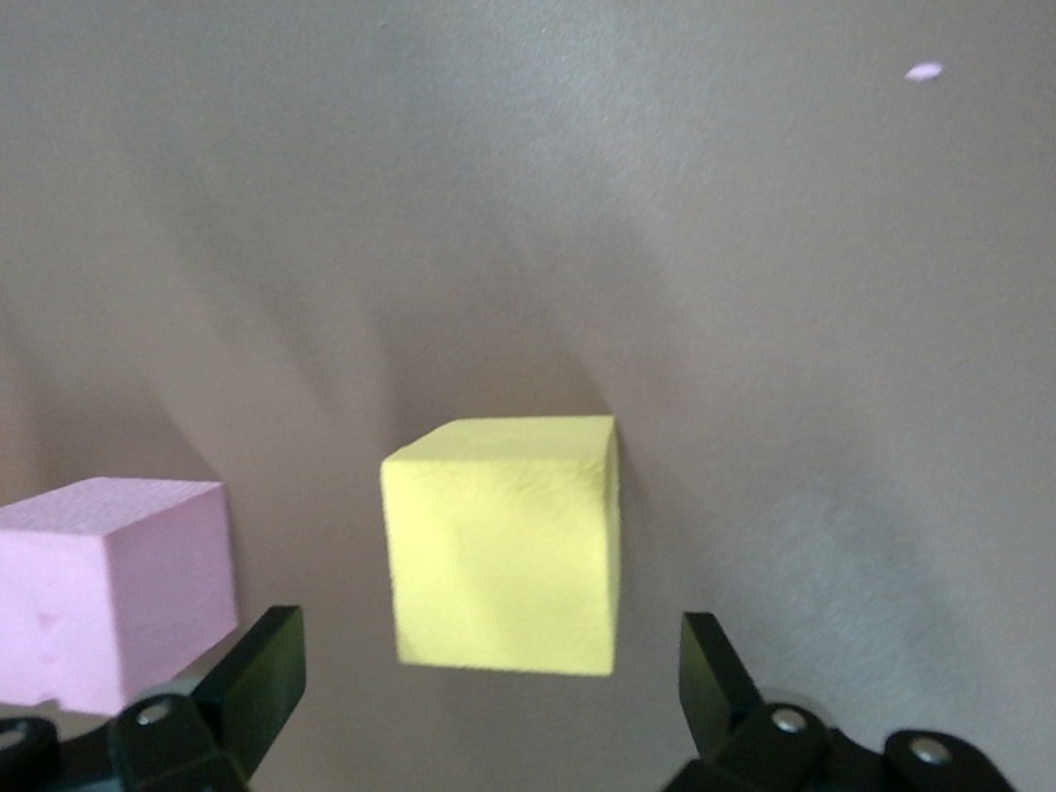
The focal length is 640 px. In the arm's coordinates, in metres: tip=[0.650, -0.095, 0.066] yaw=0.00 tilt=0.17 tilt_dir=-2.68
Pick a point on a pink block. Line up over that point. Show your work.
Pink block: at (116, 565)
Going straight down, the gripper lands at: (498, 631)
Gap right in the image ~ -0.125 m
Gap up in the image ~ 0.007 m
Image right, in the arm's axes = (cos(yaw), sin(yaw)) = (cos(0.00), sin(0.00)) = (1.000, 0.000)
Image up, in the arm's axes = (-sin(yaw), cos(yaw)) = (0.000, 1.000)
Move = gap right * image right + gap up * image up = -0.125 * (1.000, 0.000) + 0.007 * (0.000, 1.000) = (-0.125, 0.007) m
New position = tip + move = (0.650, -0.095) + (-0.125, 0.007) = (0.525, -0.088) m
Distance to move = sqrt((-0.125)**2 + 0.007**2) = 0.125 m
Lined up to begin with (within 0.02 m)? 0.125 >= 0.02, so no
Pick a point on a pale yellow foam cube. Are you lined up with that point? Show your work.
Pale yellow foam cube: at (500, 504)
Going straight down, the gripper lands at: (498, 631)
Gap right in the image ~ 0.002 m
Gap up in the image ~ 0.036 m
Image right, in the arm's axes = (cos(yaw), sin(yaw)) = (cos(0.00), sin(0.00)) = (1.000, 0.000)
Image up, in the arm's axes = (-sin(yaw), cos(yaw)) = (0.000, 1.000)
Move = gap right * image right + gap up * image up = 0.002 * (1.000, 0.000) + 0.036 * (0.000, 1.000) = (0.002, 0.036) m
New position = tip + move = (0.650, -0.095) + (0.002, 0.036) = (0.652, -0.059) m
Distance to move = sqrt(0.002**2 + 0.036**2) = 0.036 m
Lined up (within 0.02 m)? 0.036 >= 0.02, so no
